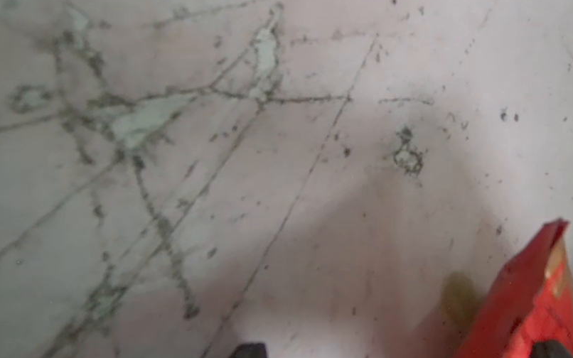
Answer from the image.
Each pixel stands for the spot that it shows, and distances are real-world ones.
the spot at (390,189) to the spot at (125,219) dist ... 5.9 cm.
the spot at (421,257) to the spot at (375,346) dist ... 2.4 cm.
the spot at (408,55) to the spot at (207,281) dist ... 6.4 cm.
excess range of the spot at (390,189) relative to the spot at (125,219) ... 2.6 cm.
depth to the spot at (421,257) ... 13.0 cm.
the spot at (74,225) or the spot at (375,346) nearer camera ... The spot at (74,225).
the spot at (207,281) camera range ... 10.4 cm.
